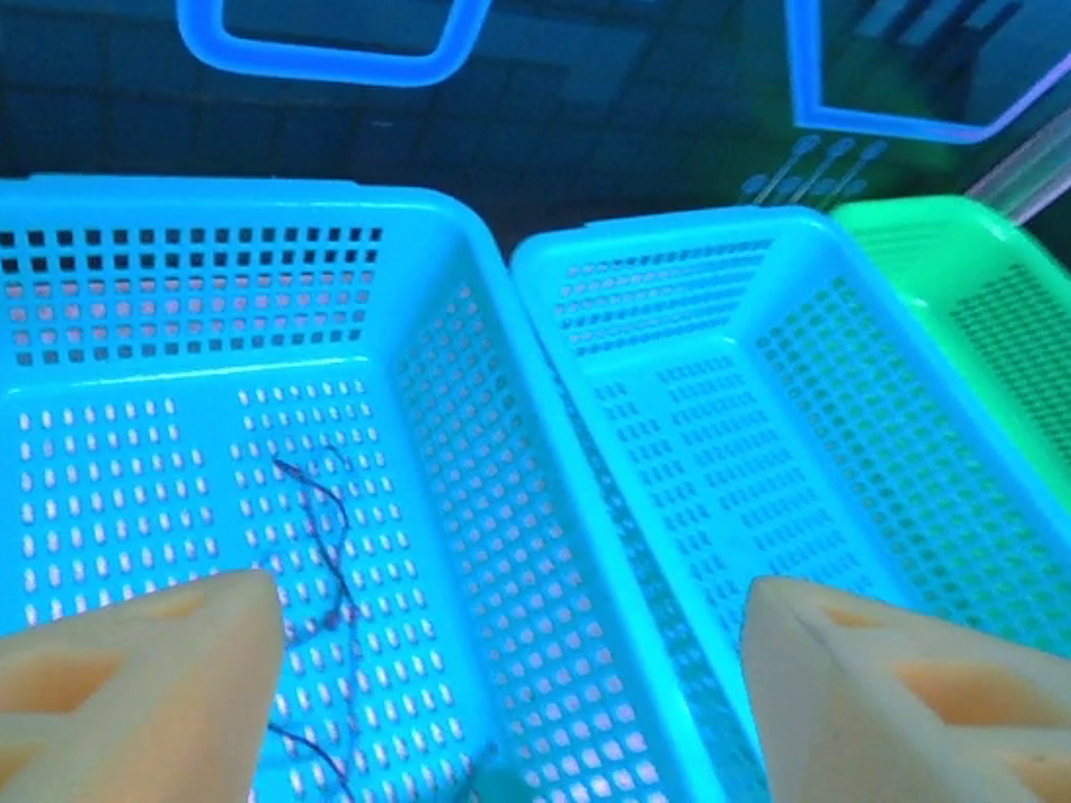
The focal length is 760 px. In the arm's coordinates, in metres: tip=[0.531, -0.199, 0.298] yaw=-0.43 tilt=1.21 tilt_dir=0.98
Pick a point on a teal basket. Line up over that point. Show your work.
Teal basket: at (108, 353)
Spot straight below the gripper: below the picture
Gap right in the picture ≈ -0.108 m
Gap up in the picture ≈ 0.193 m
Picture right, in the arm's axes = (cos(yaw), sin(yaw)) = (cos(-0.43), sin(-0.43)) = (0.909, -0.417)
Picture up, in the arm's axes = (-sin(yaw), cos(yaw)) = (0.417, 0.909)
Move = gap right · picture right + gap up · picture up = -0.108 · (0.909, -0.417) + 0.193 · (0.417, 0.909) = (-0.018, 0.220) m
New position = tip + move = (0.531, -0.199) + (-0.018, 0.220) = (0.513, 0.021) m
Distance to move = √((-0.018)² + 0.220²) = 0.221 m
Lined up to begin with (within 0.02 m)? 0.221 ≥ 0.02, so no
